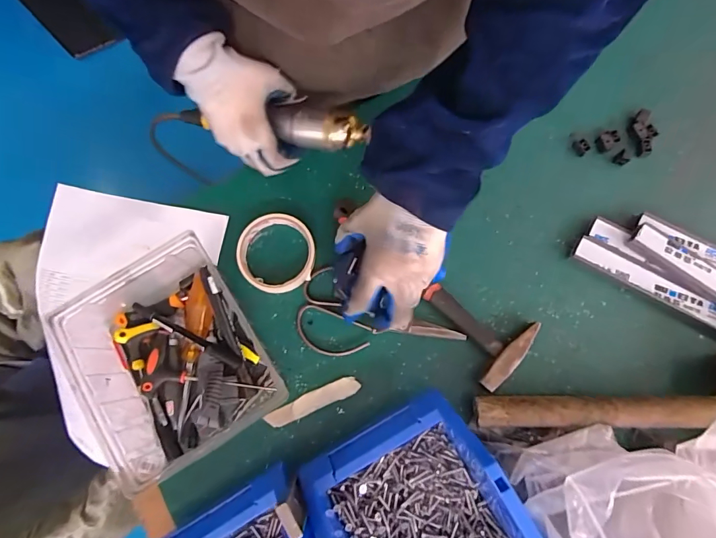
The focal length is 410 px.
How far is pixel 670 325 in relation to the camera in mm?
476

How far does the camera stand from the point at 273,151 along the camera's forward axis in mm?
426

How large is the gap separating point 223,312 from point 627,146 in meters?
0.497

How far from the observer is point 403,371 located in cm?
45.4

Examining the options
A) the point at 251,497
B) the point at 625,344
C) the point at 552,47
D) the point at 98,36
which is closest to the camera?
the point at 552,47

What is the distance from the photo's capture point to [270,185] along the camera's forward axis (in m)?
0.496

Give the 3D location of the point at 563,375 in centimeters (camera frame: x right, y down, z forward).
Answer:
(22.0, 11.5, 45.9)

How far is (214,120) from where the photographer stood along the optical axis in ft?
1.411

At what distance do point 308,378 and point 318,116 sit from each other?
279mm

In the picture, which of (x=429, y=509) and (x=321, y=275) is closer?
(x=429, y=509)

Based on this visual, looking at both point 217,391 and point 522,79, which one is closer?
point 522,79

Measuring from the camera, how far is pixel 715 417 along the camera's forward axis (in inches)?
15.44

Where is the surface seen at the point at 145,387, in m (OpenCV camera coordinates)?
(-0.214, 0.119, 0.402)

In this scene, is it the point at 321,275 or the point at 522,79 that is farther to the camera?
the point at 321,275

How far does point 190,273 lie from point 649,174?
54.9cm

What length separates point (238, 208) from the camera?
48.9 centimetres

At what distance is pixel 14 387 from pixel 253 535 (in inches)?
27.44

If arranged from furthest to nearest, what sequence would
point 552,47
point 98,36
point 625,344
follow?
point 98,36
point 625,344
point 552,47

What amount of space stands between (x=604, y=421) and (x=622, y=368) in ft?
0.279

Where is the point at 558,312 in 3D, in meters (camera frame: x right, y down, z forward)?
(0.220, 0.048, 0.473)

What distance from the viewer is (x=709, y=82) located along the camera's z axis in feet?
1.814

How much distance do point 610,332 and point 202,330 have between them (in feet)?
1.466

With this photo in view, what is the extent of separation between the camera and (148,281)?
0.436 m
